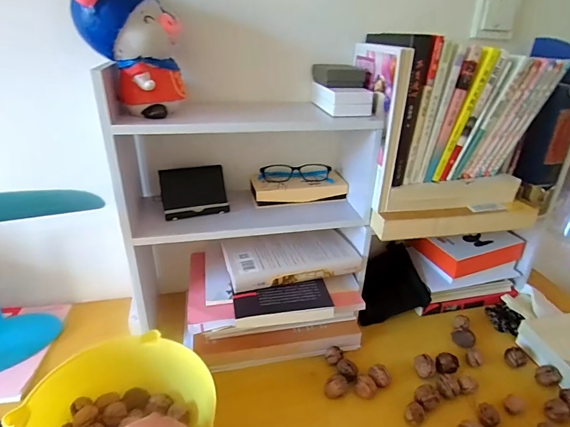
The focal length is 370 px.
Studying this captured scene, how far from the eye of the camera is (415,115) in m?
0.542

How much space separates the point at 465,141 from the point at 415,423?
1.420 feet

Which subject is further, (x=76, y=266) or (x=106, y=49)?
(x=76, y=266)

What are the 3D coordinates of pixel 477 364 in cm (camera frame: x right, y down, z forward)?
(32.4, 25.3, 61.2)

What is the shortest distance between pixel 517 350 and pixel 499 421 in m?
0.153

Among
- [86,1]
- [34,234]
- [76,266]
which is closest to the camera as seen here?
[86,1]

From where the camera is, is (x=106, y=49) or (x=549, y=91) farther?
(x=549, y=91)

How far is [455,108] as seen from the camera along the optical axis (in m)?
0.557

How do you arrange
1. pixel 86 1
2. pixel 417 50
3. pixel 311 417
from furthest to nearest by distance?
pixel 311 417
pixel 417 50
pixel 86 1

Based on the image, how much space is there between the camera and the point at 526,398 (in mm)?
588

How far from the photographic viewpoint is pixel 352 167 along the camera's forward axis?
2.087ft

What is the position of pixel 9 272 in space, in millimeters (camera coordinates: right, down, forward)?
(-487, 105, 679)

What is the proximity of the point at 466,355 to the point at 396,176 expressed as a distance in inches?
13.28

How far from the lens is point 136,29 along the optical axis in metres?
0.450

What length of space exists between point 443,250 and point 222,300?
43.0cm

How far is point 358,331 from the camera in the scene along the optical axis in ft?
2.122

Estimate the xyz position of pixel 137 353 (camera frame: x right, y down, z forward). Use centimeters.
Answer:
(-21.3, 20.3, 54.9)

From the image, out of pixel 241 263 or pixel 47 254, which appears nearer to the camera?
pixel 241 263

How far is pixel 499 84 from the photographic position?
0.559 metres

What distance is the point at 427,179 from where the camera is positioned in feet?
1.977

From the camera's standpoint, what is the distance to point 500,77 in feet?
1.814

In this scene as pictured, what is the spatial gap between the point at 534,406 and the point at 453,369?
0.134 m

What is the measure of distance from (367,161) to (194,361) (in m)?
0.389
